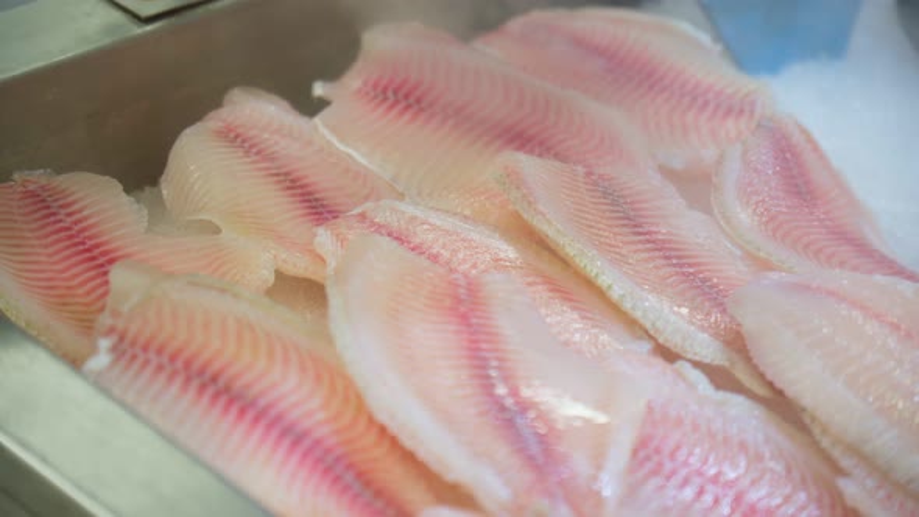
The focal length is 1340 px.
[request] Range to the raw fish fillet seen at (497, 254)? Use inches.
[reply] roughly 23.2 in
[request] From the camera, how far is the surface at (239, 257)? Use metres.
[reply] roughly 0.597 m
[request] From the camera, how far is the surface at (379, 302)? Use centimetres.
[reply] roughly 54.6 cm
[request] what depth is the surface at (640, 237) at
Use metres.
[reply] roughly 0.629 m
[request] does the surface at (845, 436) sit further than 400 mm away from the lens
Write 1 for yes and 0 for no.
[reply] 1
